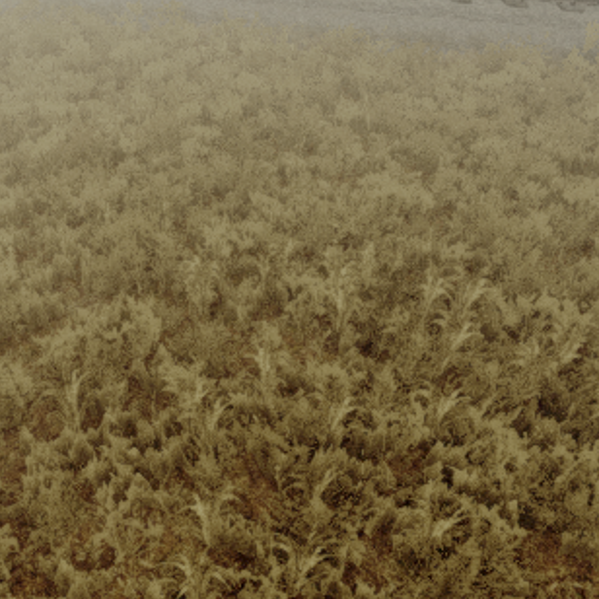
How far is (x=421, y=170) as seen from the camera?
29.9 feet

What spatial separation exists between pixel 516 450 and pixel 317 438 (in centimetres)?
147

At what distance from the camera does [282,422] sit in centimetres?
497

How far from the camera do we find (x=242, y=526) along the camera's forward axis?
4.41m

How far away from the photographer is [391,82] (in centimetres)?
1052

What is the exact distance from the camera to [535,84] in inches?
437

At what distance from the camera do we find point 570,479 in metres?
5.02

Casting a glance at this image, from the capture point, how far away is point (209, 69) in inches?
391

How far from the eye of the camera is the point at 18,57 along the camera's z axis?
9.71m

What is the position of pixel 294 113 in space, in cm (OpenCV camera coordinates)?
(-11, -264, 881)

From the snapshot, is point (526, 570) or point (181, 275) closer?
point (526, 570)

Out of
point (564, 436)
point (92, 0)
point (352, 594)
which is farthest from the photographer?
point (92, 0)

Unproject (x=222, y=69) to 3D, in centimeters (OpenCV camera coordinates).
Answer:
(-131, -384, 1017)

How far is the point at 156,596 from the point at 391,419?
2.23 metres

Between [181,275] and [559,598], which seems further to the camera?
[181,275]

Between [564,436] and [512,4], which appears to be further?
[512,4]

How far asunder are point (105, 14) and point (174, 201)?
669 cm

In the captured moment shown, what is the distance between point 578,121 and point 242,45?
5.53 meters

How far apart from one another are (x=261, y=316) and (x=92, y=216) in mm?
2395

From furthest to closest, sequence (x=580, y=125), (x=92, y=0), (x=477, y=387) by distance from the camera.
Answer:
(x=92, y=0) > (x=580, y=125) > (x=477, y=387)

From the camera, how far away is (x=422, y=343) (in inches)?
220

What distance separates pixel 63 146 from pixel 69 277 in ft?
6.59

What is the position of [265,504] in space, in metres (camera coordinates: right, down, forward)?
(-0.29, 1.60, 4.92)
